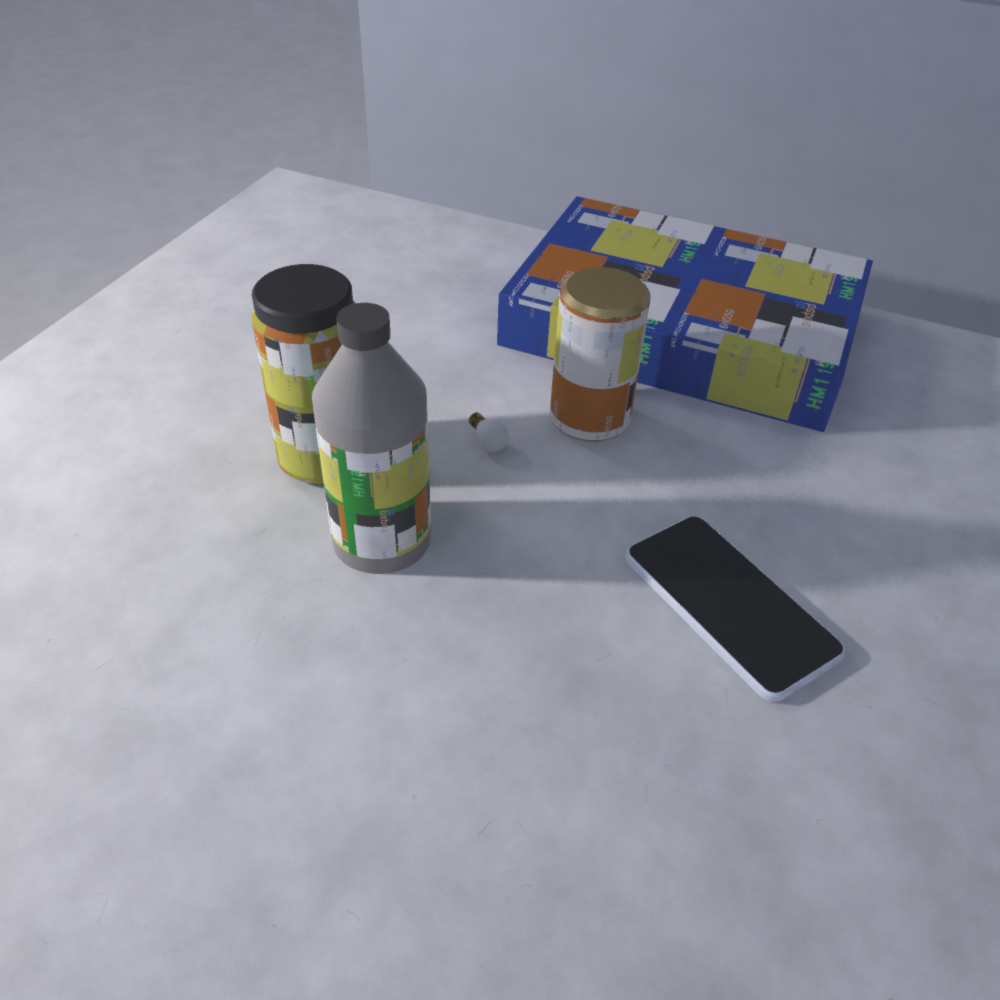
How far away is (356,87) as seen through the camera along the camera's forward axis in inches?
127.06

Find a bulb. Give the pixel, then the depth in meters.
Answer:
(489, 432), 0.709 meters

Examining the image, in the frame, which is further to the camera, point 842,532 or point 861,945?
point 842,532

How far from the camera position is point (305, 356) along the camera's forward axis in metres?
0.606

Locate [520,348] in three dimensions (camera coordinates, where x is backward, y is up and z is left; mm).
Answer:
(-820, 134, -18)

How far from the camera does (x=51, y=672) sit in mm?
567

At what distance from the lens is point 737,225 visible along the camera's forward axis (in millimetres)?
1133

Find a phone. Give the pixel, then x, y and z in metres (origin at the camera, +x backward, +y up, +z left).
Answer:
[735, 608], at (-0.609, -0.071, -0.155)

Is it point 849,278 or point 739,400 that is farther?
point 849,278

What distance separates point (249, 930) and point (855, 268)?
2.368 feet

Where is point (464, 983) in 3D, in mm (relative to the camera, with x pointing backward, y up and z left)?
(-447, -233, 17)

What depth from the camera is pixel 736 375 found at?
0.752 meters

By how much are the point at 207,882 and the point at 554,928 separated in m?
0.179

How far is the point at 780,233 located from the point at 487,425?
596mm

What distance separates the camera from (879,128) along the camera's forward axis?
1000 mm

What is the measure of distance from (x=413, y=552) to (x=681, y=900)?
0.275 meters

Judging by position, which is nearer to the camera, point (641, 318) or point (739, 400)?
point (641, 318)

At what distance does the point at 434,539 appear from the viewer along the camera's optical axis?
0.657 meters

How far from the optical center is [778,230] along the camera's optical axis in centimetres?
111.6
